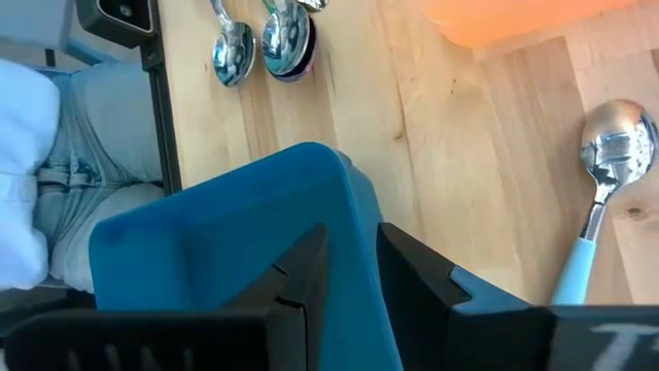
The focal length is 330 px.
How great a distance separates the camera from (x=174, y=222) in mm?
256

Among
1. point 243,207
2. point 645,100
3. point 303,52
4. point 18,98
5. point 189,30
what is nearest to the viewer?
point 645,100

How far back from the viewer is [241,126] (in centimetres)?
25.3

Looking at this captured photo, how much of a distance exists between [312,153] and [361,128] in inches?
2.55

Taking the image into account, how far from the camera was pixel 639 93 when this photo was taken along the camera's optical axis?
15.8cm

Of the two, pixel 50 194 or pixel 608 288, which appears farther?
pixel 50 194

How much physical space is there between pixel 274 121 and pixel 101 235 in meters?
0.136

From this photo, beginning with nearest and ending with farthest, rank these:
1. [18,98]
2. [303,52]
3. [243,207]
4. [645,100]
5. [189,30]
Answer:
[645,100]
[303,52]
[243,207]
[189,30]
[18,98]

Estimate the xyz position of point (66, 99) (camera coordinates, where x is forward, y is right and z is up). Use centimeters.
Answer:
(57.7, -45.7, 14.6)

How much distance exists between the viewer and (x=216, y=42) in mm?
248

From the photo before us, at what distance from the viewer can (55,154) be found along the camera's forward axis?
1.876 feet

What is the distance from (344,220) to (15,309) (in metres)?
0.734

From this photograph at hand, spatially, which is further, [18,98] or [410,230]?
[18,98]

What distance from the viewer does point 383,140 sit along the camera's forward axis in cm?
20.9

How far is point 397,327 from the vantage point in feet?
0.288

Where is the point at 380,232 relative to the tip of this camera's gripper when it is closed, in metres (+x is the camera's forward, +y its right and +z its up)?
(-0.005, 0.006, 0.003)

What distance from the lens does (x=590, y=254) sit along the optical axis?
160mm

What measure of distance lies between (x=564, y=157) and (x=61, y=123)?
719 mm

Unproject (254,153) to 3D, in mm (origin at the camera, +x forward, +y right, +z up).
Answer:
(249, -55, 23)

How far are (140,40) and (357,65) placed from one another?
18.9 cm

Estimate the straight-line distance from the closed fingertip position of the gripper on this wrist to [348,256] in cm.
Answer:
11.1

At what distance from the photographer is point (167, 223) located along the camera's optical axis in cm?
25.2

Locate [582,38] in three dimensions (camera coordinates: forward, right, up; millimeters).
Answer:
(168, 129, 73)

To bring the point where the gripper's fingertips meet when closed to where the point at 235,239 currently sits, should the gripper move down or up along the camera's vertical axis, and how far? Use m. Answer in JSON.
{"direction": "down", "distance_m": 0.024}

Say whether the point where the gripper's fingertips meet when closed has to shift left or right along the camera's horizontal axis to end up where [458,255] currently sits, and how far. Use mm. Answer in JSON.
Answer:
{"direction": "right", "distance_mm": 64}

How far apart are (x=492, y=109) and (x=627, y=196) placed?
0.247 feet

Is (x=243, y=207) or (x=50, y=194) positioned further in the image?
(x=50, y=194)
